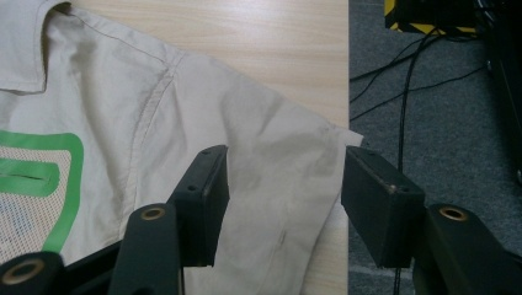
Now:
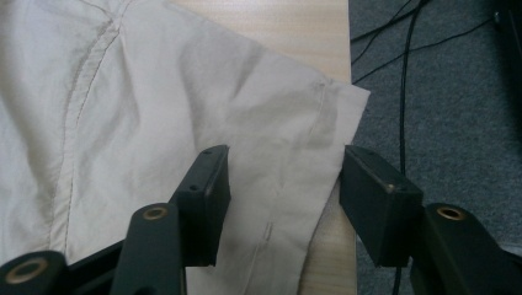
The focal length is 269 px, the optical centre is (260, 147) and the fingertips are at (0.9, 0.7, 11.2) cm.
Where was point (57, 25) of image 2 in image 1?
[129, 72]
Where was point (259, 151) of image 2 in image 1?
[278, 176]
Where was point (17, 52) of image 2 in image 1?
[97, 90]
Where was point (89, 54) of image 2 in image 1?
[151, 95]
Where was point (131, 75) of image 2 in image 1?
[181, 111]
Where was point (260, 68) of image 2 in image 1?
[280, 113]
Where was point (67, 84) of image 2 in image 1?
[135, 116]
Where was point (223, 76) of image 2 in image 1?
[252, 118]
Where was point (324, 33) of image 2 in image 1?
[329, 88]
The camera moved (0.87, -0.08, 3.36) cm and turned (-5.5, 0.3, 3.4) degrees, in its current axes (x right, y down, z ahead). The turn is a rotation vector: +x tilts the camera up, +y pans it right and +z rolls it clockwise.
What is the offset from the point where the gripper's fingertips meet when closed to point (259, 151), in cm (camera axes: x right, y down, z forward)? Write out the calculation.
In image 1: (278, 176)
Lens distortion: small
Without the rotation = (278, 176) rotated by (5.5, -0.3, -3.4) degrees = (277, 149)
Shift in x = 277 - 259 = 18 px
Pixels from centre = 277 - 260 = 17 px
Depth = (focal length * move right - pixels from centre * move ahead) / shift = (269 * 0.87 - 17 * 3.36) / 18 = (234.03 - 57.12) / 18 = 176.91 / 18 = 9.8 cm
Right of the camera = (x - centre x) * depth / focal length = (259 - 260) * 9.8 / 269 = 0.0 cm
Down from the camera = (y - centre y) * depth / focal length = (151 - 147) * 9.8 / 269 = 0.1 cm
From the fingertips = (right, down, depth) - fingertips = (0.0, 0.1, 9.8) - (0.9, 0.7, 11.2) = (-0.9, -0.6, -1.4) cm
Between the fingers? yes
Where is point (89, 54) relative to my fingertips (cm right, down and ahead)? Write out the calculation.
In image 1: (151, 95)
Lens distortion: small
Without the rotation = (151, 95) rotated by (5.5, -0.3, -3.4) degrees = (143, 74)
Shift in x = 143 - 89 = 54 px
Pixels from centre = 143 - 260 = -117 px
Depth = (focal length * move right - pixels from centre * move ahead) / shift = (269 * 0.87 - (-117) * 3.36) / 54 = (234.03 - (-393.12)) / 54 = 627.15 / 54 = 11.6 cm
Right of the camera: about -7.5 cm
Down from the camera: about -4.1 cm
From the fingertips = (right, down, depth) - fingertips = (-7.5, -4.1, 11.6) - (0.9, 0.7, 11.2) = (-8.4, -4.8, 0.4) cm
Between the fingers? no
